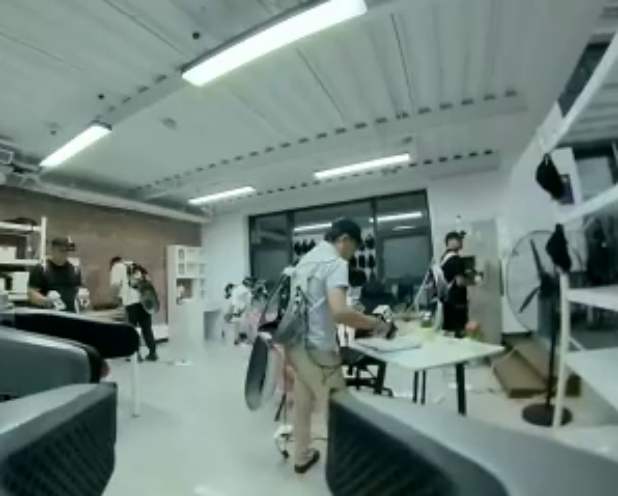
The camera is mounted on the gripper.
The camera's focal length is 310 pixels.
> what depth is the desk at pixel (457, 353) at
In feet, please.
5.4
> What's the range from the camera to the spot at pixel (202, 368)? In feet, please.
12.4
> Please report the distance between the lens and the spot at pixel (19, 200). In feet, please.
9.3
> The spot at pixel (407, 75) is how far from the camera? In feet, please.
8.7
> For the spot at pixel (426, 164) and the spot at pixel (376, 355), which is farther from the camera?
spot at pixel (426, 164)
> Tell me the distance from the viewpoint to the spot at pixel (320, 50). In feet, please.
7.2
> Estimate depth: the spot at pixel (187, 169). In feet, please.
13.8
